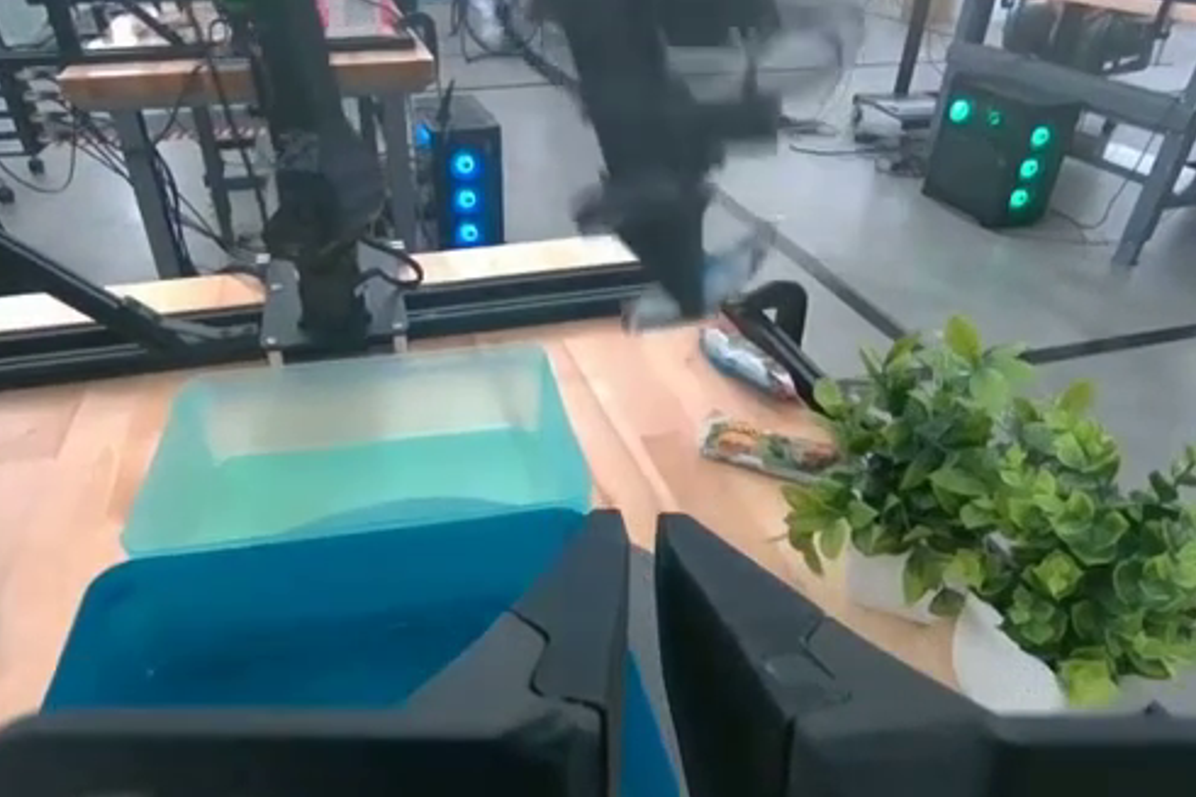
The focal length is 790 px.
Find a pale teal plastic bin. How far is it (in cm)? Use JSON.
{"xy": [364, 442], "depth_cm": 59.4}
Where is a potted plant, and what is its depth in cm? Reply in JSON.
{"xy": [917, 415], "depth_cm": 40.3}
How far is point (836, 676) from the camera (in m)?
0.062
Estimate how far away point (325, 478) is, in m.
0.559
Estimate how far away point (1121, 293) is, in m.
2.730
